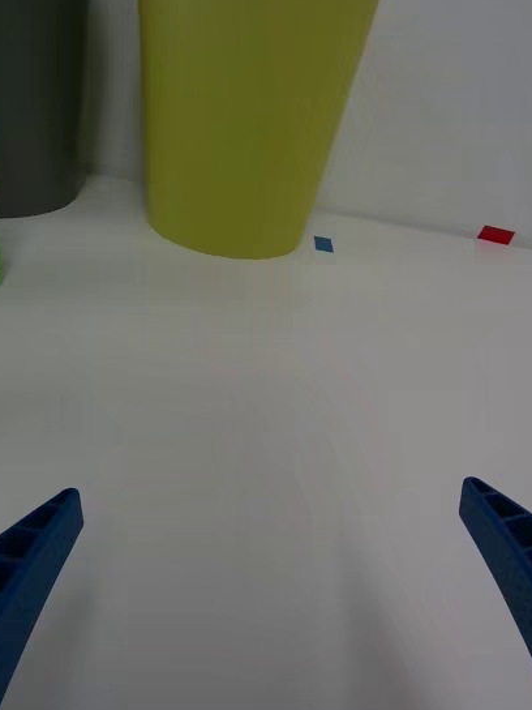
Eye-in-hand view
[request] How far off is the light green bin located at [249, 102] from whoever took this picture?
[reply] The light green bin located at [249, 102] sits about 38.2 centimetres away.
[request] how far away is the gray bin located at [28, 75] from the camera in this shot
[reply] 39.2 centimetres, roughly.
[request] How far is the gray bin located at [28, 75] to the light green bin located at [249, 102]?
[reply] approx 17.4 centimetres
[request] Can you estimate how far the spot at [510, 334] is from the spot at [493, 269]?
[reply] I'd say 15.5 centimetres.
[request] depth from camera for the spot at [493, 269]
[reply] It's roughly 56.6 centimetres from the lens.
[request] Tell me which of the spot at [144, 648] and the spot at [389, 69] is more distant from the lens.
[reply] I'd go with the spot at [389, 69].
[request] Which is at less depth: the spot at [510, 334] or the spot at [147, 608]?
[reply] It looks like the spot at [147, 608] is nearer.
